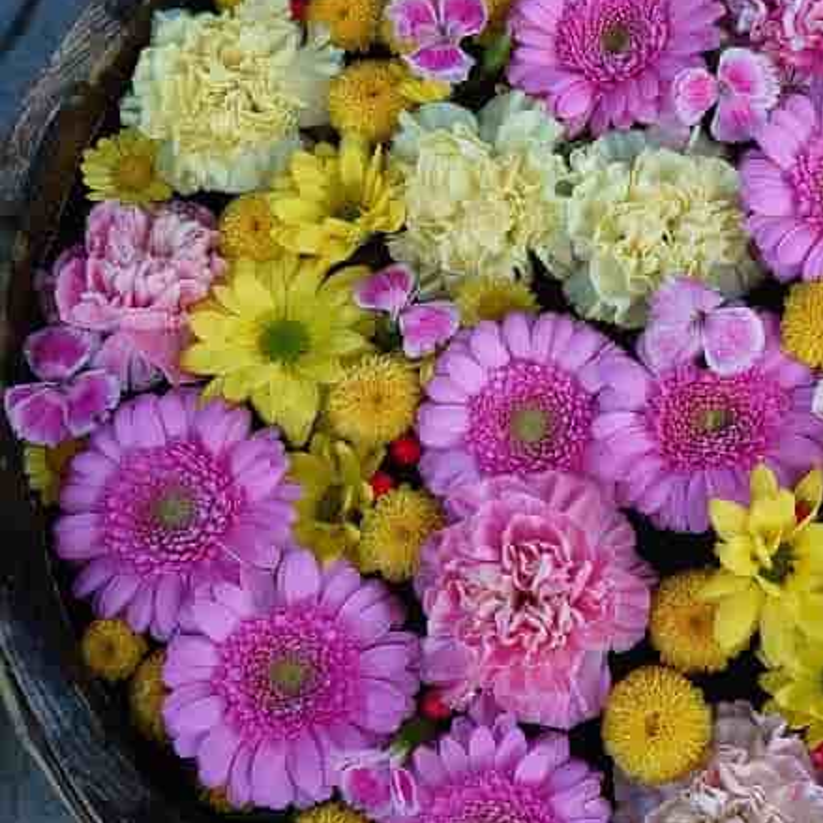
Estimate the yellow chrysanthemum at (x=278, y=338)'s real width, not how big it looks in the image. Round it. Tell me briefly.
Roughly 5 centimeters.
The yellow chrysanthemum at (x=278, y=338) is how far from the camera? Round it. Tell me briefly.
The yellow chrysanthemum at (x=278, y=338) sits about 64 centimeters away.
